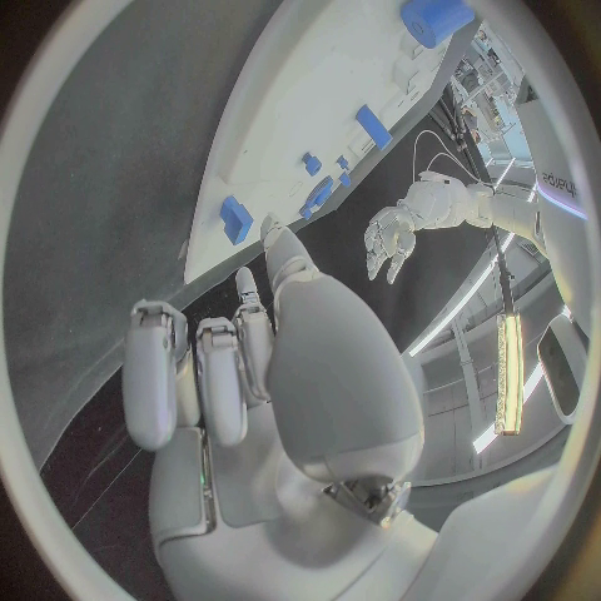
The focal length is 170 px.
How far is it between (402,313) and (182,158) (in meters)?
1.447

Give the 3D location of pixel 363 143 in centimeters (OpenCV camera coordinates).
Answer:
(11.8, -21.5, 22.8)

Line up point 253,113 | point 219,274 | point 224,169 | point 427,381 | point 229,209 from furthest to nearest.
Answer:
point 427,381 > point 219,274 > point 229,209 > point 224,169 > point 253,113

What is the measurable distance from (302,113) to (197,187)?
0.259 ft

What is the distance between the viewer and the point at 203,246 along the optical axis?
0.144 m

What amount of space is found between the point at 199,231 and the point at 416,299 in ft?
4.683

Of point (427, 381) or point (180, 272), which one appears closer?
point (180, 272)

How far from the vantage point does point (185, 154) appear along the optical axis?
0.066m

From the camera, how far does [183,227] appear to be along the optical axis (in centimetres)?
10.9

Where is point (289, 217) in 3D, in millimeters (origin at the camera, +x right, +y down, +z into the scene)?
(-9, -128, 312)

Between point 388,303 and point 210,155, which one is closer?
point 210,155

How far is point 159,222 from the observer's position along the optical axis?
8.4cm

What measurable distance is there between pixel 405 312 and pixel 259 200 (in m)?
1.365

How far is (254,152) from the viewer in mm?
83

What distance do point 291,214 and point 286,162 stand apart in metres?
0.180

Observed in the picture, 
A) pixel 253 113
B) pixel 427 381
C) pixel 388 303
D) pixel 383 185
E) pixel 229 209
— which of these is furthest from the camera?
pixel 427 381

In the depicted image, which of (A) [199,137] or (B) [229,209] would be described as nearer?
(A) [199,137]

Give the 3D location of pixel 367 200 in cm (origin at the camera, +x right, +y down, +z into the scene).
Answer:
(37.8, -41.2, 77.2)

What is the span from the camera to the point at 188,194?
9.0 centimetres

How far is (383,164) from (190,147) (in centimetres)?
87.8

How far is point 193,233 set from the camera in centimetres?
12.0

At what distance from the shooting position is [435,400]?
205.3 centimetres

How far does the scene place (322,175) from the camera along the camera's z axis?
237 mm
